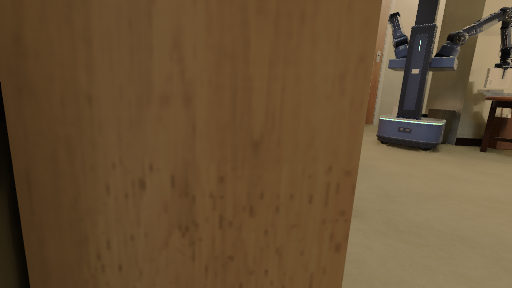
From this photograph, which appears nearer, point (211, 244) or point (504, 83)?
point (211, 244)

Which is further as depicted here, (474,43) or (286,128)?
(474,43)

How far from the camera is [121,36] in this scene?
197mm

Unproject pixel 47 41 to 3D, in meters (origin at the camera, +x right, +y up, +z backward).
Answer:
(-0.160, 0.079, -0.194)

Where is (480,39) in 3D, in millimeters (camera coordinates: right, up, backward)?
(1991, 927, -2243)

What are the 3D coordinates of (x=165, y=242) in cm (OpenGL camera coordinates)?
(-8.4, -9.2, -23.5)

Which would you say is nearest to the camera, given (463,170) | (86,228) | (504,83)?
(86,228)

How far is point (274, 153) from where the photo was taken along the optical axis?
0.23 meters

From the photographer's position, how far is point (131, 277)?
240mm

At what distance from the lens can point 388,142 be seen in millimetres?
2182

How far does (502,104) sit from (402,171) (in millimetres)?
1260

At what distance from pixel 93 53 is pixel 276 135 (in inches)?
6.31

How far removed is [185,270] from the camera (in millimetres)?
243

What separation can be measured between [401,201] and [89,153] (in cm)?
111.1

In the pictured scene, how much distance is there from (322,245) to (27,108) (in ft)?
0.93

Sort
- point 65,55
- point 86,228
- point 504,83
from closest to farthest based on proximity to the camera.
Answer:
point 65,55 → point 86,228 → point 504,83

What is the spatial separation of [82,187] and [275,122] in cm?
17.7

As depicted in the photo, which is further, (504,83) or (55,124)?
(504,83)

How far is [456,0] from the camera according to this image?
2.47 metres

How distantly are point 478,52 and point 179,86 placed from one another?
301.0 centimetres

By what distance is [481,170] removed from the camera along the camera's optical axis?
156.8 cm

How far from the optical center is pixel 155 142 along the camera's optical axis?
21.6 centimetres

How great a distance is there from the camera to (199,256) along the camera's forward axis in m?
0.24
